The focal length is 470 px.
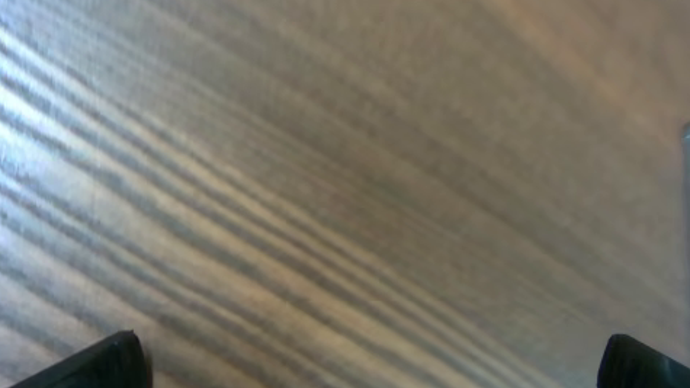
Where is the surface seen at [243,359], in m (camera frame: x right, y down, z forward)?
(-0.024, 0.040, 0.116)

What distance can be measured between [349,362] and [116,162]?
0.255 ft

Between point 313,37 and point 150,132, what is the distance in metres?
0.059

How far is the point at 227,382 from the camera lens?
114mm

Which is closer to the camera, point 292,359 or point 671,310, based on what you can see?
point 292,359

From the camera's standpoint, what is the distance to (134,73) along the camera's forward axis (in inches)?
4.97

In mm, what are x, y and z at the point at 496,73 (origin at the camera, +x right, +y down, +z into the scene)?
(60, -47, 181)

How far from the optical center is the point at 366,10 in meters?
0.164

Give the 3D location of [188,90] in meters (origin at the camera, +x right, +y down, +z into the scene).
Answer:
(-0.042, -0.028, 0.131)

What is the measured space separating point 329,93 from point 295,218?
0.042 metres

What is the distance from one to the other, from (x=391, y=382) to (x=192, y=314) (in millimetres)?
56

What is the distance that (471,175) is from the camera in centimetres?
16.1

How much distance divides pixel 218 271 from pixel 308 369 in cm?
3.4

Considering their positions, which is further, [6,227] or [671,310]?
[671,310]

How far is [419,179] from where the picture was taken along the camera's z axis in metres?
0.152

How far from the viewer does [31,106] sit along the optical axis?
0.115 m

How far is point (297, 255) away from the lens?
0.423ft

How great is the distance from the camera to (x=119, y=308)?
4.33 inches

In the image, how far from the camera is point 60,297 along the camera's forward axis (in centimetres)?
10.6

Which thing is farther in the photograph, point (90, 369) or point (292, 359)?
point (292, 359)

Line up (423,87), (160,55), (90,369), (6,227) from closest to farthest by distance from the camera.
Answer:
(90,369) < (6,227) < (160,55) < (423,87)

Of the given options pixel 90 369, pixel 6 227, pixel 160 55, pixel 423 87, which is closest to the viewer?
pixel 90 369

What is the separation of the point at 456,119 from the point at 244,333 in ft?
0.330
